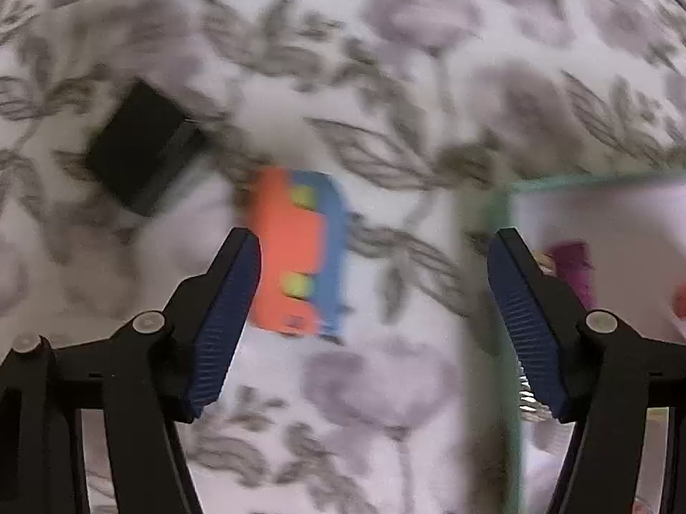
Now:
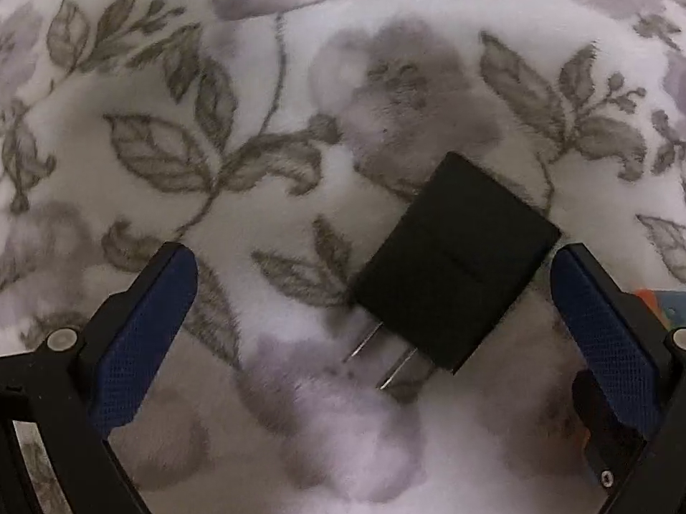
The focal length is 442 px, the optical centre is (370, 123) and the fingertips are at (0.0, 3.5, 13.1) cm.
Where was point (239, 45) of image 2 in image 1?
[55, 25]
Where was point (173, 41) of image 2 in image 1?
[24, 26]
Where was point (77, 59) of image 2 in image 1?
out of view
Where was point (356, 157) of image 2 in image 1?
[110, 88]
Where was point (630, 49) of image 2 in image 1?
out of view
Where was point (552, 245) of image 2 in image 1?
[194, 138]
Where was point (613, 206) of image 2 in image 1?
[288, 111]
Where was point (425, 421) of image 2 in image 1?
[138, 258]
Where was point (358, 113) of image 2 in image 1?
[116, 60]
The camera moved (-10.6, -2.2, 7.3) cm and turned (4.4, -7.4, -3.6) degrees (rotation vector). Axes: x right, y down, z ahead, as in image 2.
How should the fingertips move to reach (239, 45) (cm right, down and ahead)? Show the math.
Same point in image 1: (55, 25)
Lens distortion: too large to triangulate
Depth by eye ≈ 16.3 cm
Right of the camera ≈ -5.1 cm
Down from the camera ≈ -3.0 cm
From the fingertips = (right, down, depth) - fingertips = (-5.1, -3.0, 16.3) - (0.0, 3.5, 13.1) = (-5.1, -6.5, 3.2) cm
Would closing now pinch that exact spot? no
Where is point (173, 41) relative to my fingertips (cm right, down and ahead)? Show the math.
Same point in image 1: (24, 26)
Lens distortion: too large to triangulate
Depth by eye ≈ 16.1 cm
Right of the camera ≈ -7.8 cm
Down from the camera ≈ -3.3 cm
From the fingertips = (right, down, depth) - fingertips = (-7.8, -3.3, 16.1) - (0.0, 3.5, 13.1) = (-7.8, -6.8, 3.0) cm
Would closing now pinch that exact spot? no
